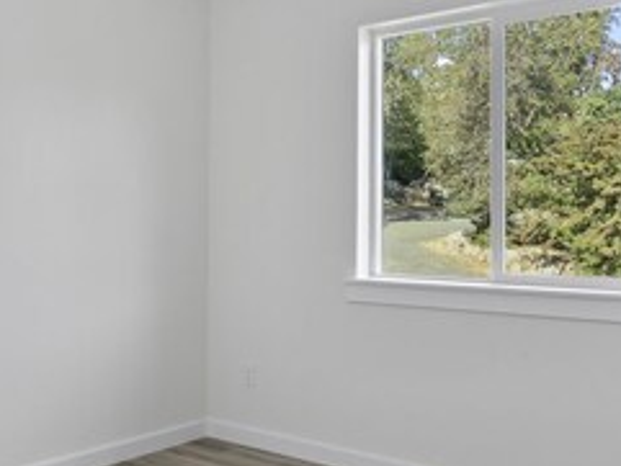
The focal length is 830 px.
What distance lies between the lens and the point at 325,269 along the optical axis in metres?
4.04

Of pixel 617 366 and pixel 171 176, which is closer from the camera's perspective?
pixel 617 366

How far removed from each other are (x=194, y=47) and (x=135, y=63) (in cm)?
46

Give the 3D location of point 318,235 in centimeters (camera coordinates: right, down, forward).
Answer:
(2, 1, 407)

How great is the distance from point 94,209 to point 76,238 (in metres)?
0.17

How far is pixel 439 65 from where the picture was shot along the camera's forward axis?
3858 millimetres

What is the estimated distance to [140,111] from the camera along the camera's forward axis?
403cm

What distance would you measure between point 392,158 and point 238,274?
3.33 ft

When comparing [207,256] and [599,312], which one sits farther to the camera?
[207,256]

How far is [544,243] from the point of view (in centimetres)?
354

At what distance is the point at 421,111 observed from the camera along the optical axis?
392 centimetres

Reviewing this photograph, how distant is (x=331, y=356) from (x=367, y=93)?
1261mm

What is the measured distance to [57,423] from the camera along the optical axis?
3.62m

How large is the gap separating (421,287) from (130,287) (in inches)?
54.4

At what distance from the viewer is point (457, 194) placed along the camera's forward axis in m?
3.80

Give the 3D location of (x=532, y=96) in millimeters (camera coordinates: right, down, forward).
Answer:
(894, -566, 3582)

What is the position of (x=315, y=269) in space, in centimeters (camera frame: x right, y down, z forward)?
(1, 17, 407)

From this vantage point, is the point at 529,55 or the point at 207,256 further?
the point at 207,256

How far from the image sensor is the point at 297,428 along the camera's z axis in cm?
414

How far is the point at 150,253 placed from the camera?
4.11 metres

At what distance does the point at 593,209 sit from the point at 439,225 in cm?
67
